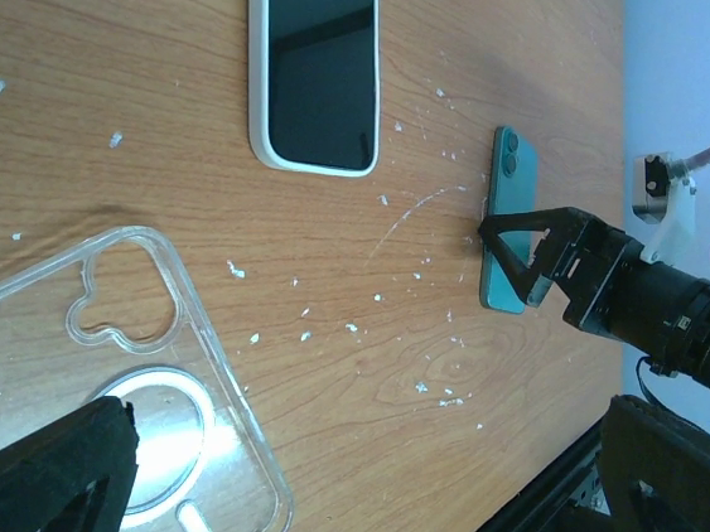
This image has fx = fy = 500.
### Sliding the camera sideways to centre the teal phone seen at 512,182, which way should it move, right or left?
Right

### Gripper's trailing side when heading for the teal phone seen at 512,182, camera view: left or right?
Left

